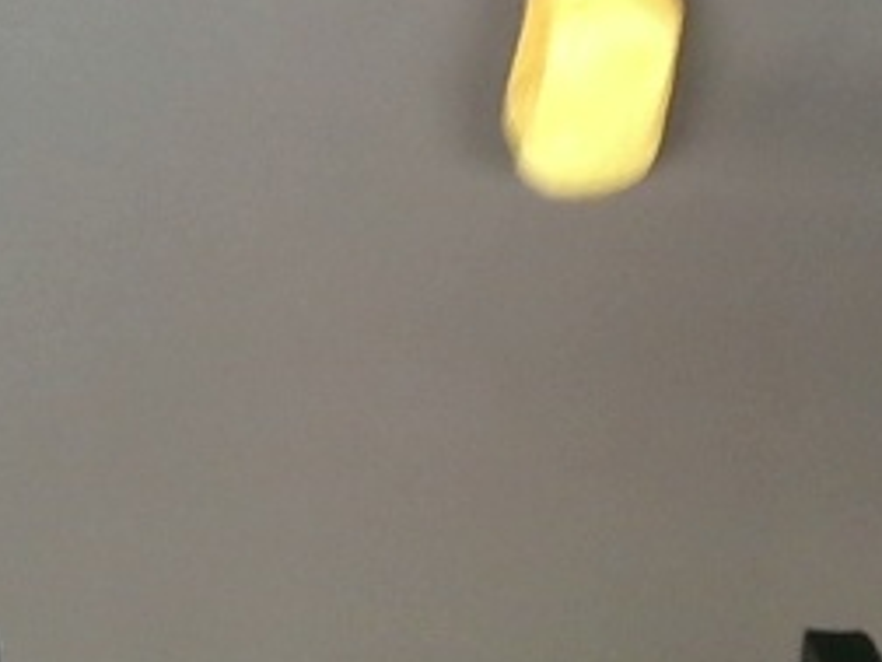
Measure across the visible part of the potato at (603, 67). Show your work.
True span ~ 5.6 cm
Edge pixels: (517, 52), (676, 81)
Span in pixels = sqrt((676 - 517)**2 + (81 - 52)**2) = 162 px
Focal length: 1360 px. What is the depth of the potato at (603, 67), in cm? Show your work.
Distance from the camera = focal length * true span / span in pixels = 1360 * 5.6 / 162 = 47.0 cm
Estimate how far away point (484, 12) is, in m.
0.505
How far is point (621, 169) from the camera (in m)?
0.483
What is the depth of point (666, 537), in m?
0.582
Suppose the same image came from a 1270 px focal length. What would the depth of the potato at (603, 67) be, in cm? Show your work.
Distance from the camera = focal length * true span / span in pixels = 1270 * 5.6 / 162 = 43.9 cm
